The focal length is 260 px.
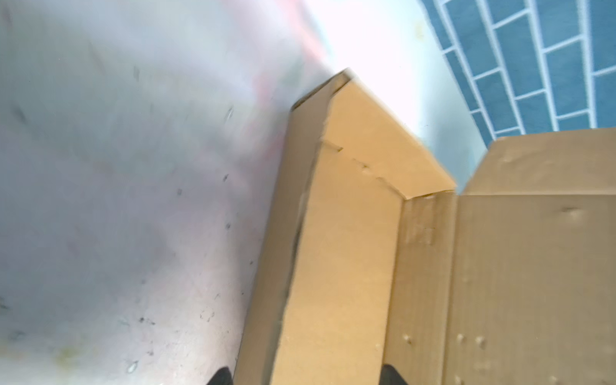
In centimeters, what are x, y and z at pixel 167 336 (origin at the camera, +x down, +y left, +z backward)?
(6.9, 7.3, -12.4)

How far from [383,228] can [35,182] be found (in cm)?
24.9

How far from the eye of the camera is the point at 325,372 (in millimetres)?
187

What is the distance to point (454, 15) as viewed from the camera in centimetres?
38.6

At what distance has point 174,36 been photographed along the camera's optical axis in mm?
150

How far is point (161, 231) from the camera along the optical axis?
13.1 cm

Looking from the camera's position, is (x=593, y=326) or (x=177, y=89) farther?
(x=593, y=326)

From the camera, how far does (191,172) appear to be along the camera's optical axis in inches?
5.70

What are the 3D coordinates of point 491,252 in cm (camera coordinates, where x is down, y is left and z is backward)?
(5.0, -15.9, -22.2)

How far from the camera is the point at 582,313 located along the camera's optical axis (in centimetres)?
17.8

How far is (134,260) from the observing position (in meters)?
0.121

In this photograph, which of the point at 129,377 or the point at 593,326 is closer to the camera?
the point at 129,377

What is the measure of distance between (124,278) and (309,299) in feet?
0.386

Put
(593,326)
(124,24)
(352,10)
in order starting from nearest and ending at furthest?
1. (124,24)
2. (593,326)
3. (352,10)

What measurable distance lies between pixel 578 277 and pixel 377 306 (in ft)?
0.490

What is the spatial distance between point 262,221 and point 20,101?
0.117 meters

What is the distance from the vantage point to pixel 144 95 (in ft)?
0.445

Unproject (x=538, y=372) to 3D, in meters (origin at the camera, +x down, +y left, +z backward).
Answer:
(0.124, -0.169, -0.177)

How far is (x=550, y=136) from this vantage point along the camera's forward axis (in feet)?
0.758

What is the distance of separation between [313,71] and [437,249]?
0.189 metres

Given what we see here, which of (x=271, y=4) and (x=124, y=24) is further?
(x=271, y=4)

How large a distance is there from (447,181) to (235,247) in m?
0.201

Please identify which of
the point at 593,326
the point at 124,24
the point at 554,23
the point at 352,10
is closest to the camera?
the point at 124,24
